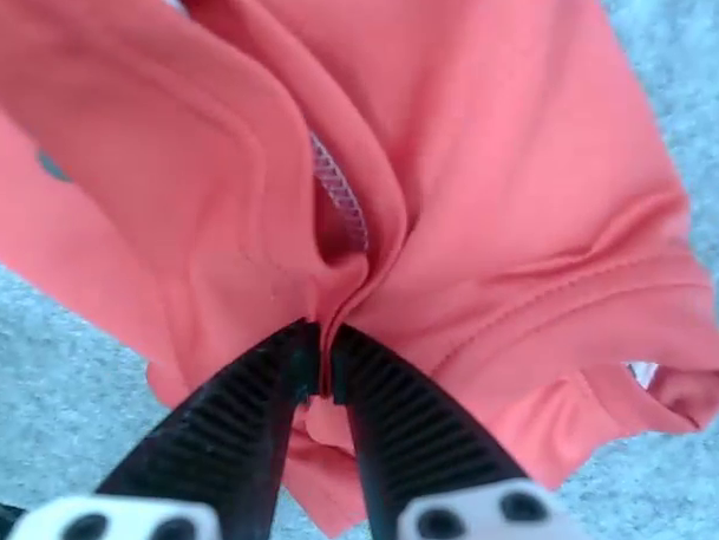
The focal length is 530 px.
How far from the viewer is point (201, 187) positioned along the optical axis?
129mm

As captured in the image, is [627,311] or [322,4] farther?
[627,311]

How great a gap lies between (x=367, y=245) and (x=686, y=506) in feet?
0.58

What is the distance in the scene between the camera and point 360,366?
11.4cm

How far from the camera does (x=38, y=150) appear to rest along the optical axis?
127 millimetres

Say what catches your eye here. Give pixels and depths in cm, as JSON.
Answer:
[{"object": "red shirt", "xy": [483, 187], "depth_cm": 11.9}]

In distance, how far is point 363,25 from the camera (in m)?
0.11

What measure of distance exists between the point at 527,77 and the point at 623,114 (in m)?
0.02

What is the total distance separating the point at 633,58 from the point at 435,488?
100mm

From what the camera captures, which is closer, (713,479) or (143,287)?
(143,287)

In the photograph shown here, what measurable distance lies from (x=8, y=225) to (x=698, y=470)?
23.6 centimetres

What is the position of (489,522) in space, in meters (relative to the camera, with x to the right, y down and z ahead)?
(0.017, 0.033, 0.072)

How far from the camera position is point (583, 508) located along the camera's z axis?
8.35 inches

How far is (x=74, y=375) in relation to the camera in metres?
0.19

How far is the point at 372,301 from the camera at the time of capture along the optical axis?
13.8 centimetres

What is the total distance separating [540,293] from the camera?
0.436 feet

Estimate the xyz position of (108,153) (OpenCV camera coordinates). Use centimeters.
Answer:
(-5.8, -2.7, 12.5)
